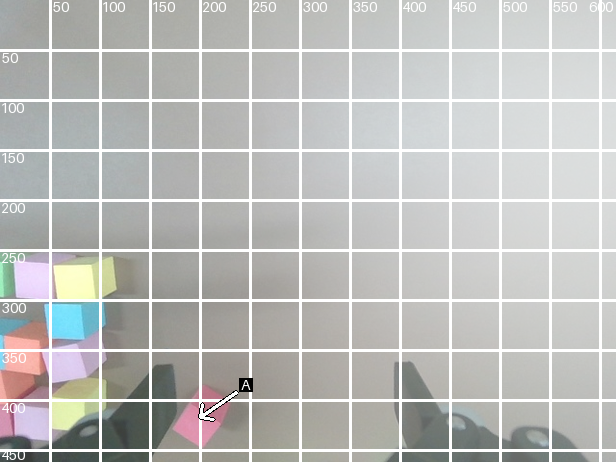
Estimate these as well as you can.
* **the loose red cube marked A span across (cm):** 6
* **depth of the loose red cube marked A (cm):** 61
